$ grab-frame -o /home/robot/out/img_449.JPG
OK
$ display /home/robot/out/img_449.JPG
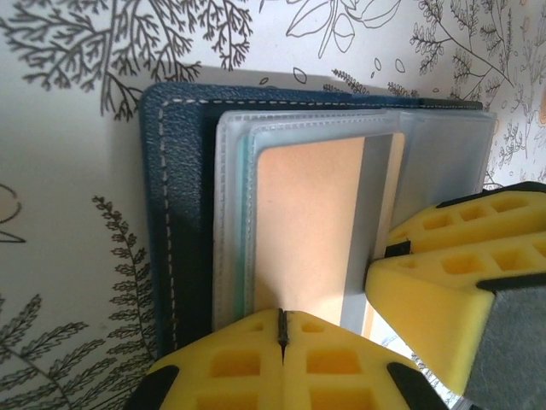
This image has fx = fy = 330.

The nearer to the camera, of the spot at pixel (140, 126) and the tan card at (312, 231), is the spot at pixel (140, 126).
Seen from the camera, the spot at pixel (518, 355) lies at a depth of 8.4 cm.
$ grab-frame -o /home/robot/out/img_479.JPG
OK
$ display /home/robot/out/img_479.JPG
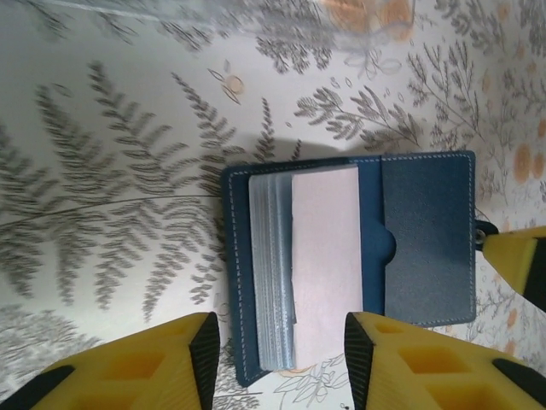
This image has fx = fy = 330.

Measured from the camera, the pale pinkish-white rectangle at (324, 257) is 15.7 cm away.
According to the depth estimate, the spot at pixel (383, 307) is 19.5 cm from the camera.
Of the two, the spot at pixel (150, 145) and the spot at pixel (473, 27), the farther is the spot at pixel (473, 27).
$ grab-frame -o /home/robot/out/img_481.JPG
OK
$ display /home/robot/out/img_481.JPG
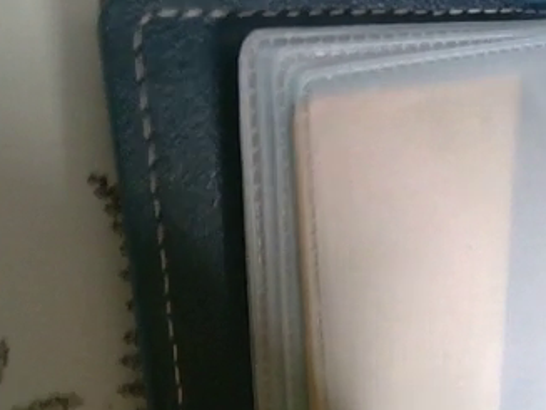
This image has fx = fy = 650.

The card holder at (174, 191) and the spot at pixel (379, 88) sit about 2.7 cm from each other.
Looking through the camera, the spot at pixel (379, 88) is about 7.8 cm away.
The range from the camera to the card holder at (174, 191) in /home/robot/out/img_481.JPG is 7.4 cm.
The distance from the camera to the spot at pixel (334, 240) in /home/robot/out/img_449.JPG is 10.1 cm.
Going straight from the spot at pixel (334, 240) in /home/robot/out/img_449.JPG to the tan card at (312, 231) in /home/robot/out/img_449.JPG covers 1.2 cm.
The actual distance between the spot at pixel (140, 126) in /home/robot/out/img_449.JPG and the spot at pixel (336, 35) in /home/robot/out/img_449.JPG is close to 6.1 cm.
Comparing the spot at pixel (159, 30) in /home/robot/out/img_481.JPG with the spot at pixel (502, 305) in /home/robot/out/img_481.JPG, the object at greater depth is the spot at pixel (502, 305) in /home/robot/out/img_481.JPG.
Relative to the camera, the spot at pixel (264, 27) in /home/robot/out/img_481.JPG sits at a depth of 7.5 cm.
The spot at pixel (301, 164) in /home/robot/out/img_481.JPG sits 7.6 cm from the camera.
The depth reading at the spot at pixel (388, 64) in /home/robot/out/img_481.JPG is 7.8 cm.
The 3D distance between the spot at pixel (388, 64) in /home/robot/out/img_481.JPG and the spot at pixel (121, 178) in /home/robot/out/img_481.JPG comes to 3.4 cm.
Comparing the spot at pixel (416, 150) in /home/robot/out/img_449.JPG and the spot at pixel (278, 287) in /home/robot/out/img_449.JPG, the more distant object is the spot at pixel (416, 150) in /home/robot/out/img_449.JPG.
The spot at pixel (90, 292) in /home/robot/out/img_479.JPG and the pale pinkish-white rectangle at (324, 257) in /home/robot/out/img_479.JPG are 9.9 cm apart.
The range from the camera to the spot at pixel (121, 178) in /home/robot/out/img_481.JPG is 7.3 cm.
